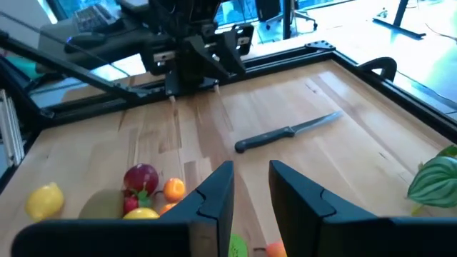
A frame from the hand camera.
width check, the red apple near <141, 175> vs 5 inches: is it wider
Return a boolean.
False
